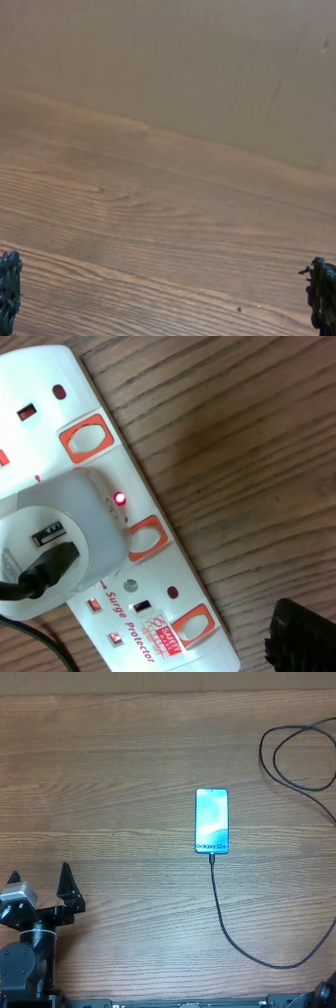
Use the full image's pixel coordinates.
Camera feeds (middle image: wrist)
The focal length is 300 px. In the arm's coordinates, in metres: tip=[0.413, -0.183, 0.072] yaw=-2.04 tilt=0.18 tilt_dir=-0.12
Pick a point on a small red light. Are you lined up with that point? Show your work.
Small red light: pixel (120, 498)
Spot straight below the gripper: (133, 546)
Gap right in the picture ~ -0.006 m
Gap up in the picture ~ 0.023 m
Picture right, in the arm's axes = (cos(yaw), sin(yaw)) = (cos(-2.04), sin(-2.04)) = (-0.452, -0.892)
Picture up, in the arm's axes = (-sin(yaw), cos(yaw)) = (0.892, -0.452)
Move = gap right * picture right + gap up * picture up = -0.006 * (-0.452, -0.892) + 0.023 * (0.892, -0.452) = (0.023, -0.005) m
Goal = tip + move = (0.413, -0.183) + (0.023, -0.005) = (0.436, -0.188) m
Distance to move = sqrt(0.023**2 + (-0.005)**2) = 0.024 m
Lined up (within 0.02 m)? 0.024 >= 0.02, so no
